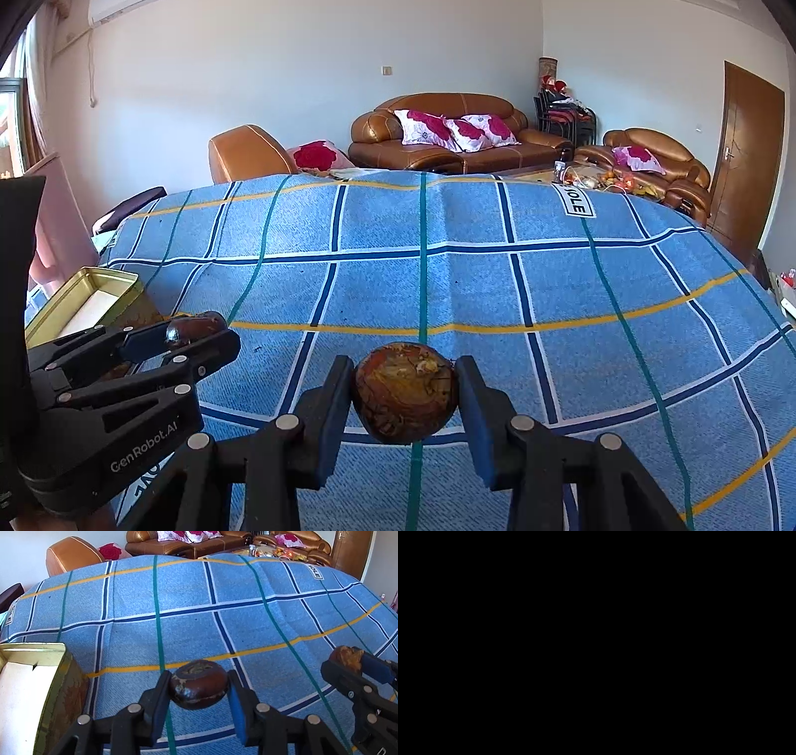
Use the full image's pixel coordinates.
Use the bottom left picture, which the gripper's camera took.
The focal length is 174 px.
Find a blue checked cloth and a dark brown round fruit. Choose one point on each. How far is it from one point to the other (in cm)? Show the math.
Blue checked cloth: at (232, 619), depth ≈ 23.0 cm
Dark brown round fruit: at (199, 683), depth ≈ 9.6 cm
Difference in the image plane ≈ 6.4 cm
Depth difference = 23.0 − 9.6 = 13.4 cm
Straight-line distance = √(difference in the image plane² + depth difference²) = √(6.4² + 13.4²) = 14.8 cm
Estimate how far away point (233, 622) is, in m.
0.227
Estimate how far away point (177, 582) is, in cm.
23.5
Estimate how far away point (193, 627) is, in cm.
21.8
